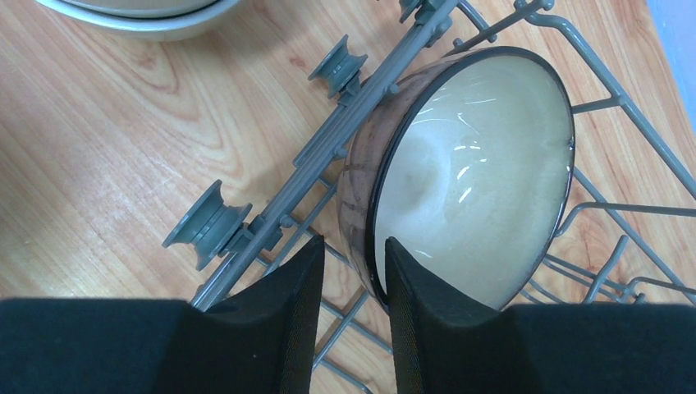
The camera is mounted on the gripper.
Measured point to point, the surface at (271, 44) and the surface at (506, 88) are 128 millimeters apart.
From the lens, the surface at (41, 76) is about 168 millimeters away.
The distance between the lens and the surface at (327, 239) is 216 millimeters.
In this image, the depth of the surface at (516, 148) is roughly 190 millimeters.
